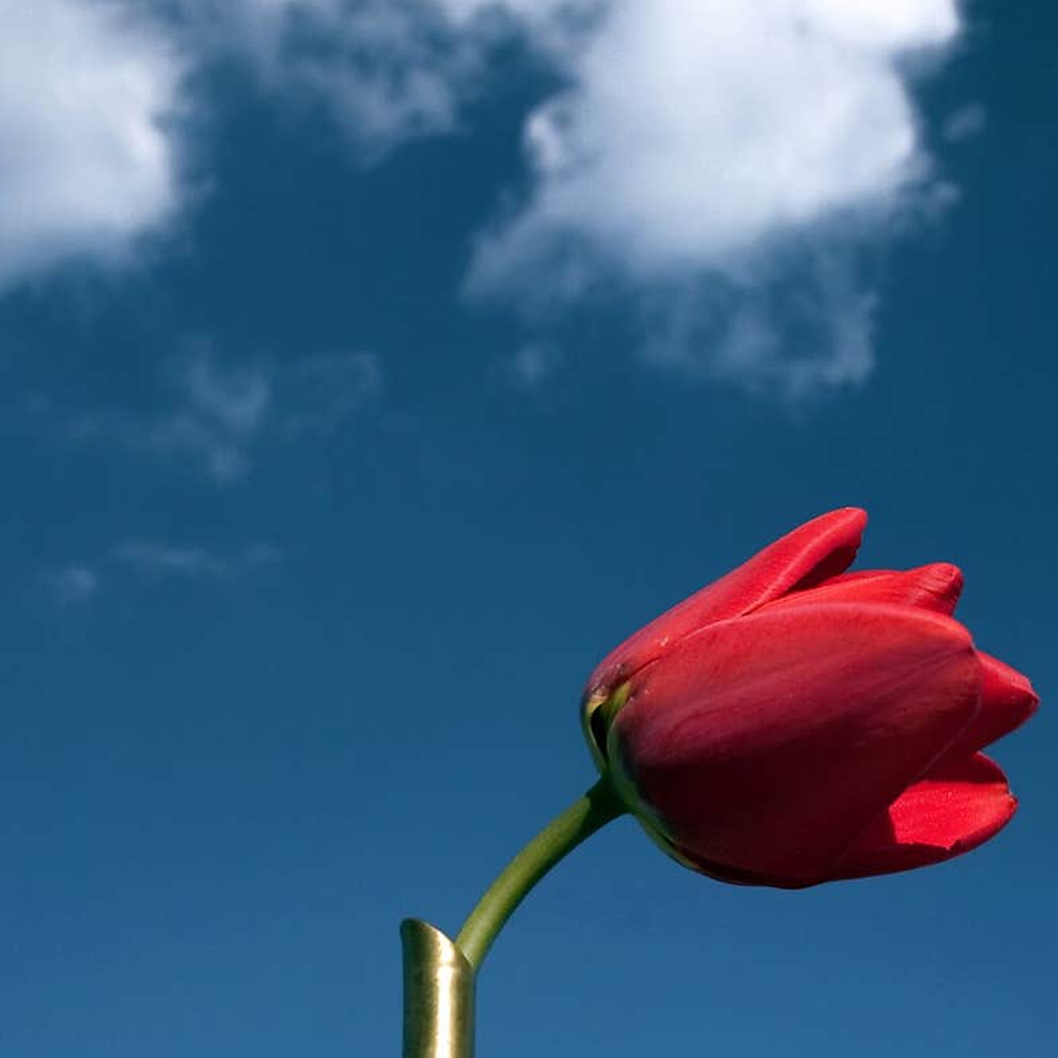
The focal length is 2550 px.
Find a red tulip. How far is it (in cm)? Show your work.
Location: (809, 717)
Edges: (586, 727), (1037, 706)
Span in the image = sqrt((1037 - 586)^2 + (727 - 706)^2) = 451 px
True span ≈ 6.7 cm
Depth = focal length * true span / span in the image = 2550 * 6.7 / 451 = 37.9 cm
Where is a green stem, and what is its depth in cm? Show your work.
Location: (534, 866)
Edges: (459, 947), (611, 783)
Span in the image = sqrt((611 - 459)^2 + (947 - 783)^2) = 224 px
True span ≈ 3.1 cm
Depth = focal length * true span / span in the image = 2550 * 3.1 / 224 = 35.3 cm
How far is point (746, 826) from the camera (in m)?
0.378
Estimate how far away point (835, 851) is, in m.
0.376
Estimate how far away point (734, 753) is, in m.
0.373
